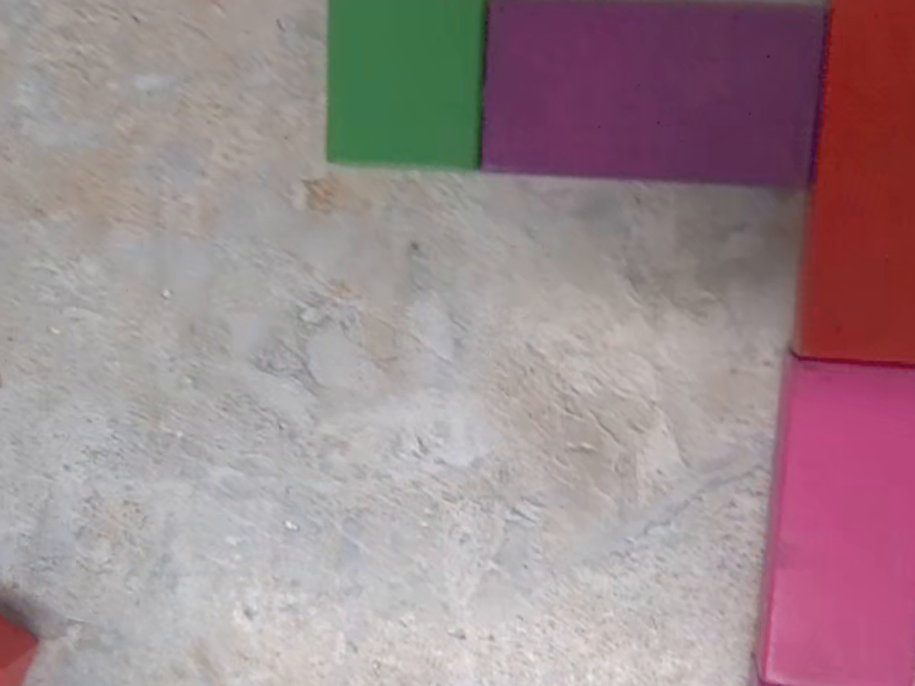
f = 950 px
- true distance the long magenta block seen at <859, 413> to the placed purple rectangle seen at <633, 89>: 69 mm
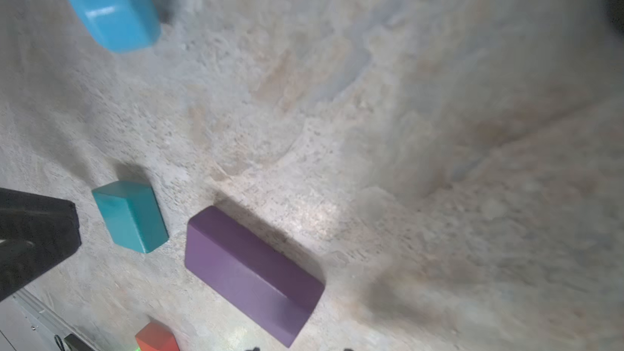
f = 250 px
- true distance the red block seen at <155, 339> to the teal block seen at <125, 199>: 132 mm
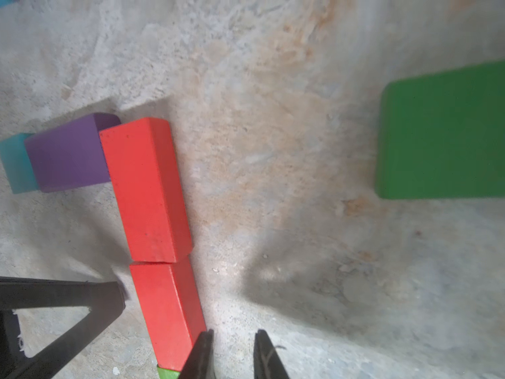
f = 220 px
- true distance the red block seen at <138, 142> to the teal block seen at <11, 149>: 97 mm
